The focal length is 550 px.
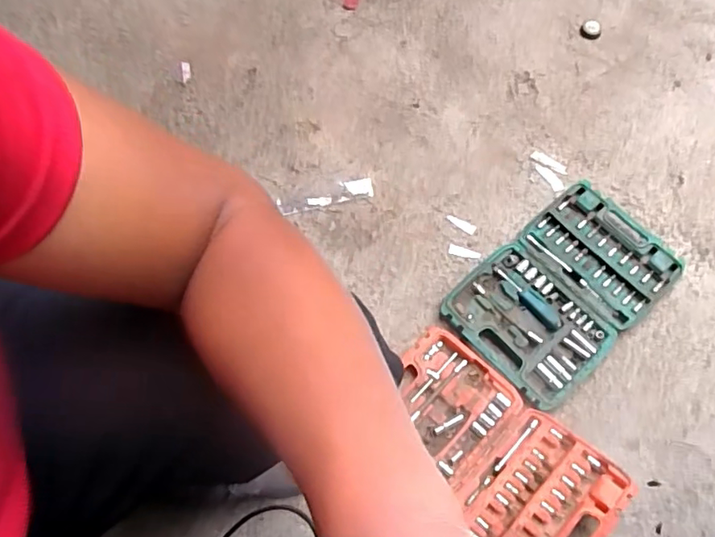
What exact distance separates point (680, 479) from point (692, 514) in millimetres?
54

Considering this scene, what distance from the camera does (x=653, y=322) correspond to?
2.969 feet

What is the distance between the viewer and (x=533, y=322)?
889 mm

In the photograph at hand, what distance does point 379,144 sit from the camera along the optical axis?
1094 millimetres

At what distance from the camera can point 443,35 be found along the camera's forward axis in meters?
1.20

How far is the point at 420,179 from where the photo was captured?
3.440 ft

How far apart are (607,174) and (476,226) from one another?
29.1 centimetres

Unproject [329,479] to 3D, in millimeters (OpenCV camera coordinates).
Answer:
(-12, 99, 249)

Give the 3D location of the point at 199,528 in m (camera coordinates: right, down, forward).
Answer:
(-0.229, 0.381, 0.789)

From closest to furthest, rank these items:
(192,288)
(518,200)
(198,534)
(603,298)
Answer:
(192,288)
(198,534)
(603,298)
(518,200)

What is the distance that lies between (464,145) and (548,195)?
18.8cm

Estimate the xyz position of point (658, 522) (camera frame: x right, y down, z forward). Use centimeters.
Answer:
(45.9, 38.7, 76.5)

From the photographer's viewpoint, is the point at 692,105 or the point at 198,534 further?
the point at 692,105

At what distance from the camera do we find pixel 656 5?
4.092ft

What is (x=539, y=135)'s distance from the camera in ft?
3.61

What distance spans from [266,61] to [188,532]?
0.88 metres

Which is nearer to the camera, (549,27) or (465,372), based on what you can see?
(465,372)

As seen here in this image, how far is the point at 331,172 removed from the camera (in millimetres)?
1059

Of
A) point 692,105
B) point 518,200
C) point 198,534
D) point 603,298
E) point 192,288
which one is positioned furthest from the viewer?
point 692,105

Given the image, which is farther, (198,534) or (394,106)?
(394,106)

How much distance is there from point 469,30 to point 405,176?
38.0cm

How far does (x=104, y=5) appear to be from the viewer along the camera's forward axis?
1195mm

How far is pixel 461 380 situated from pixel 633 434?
0.944 feet
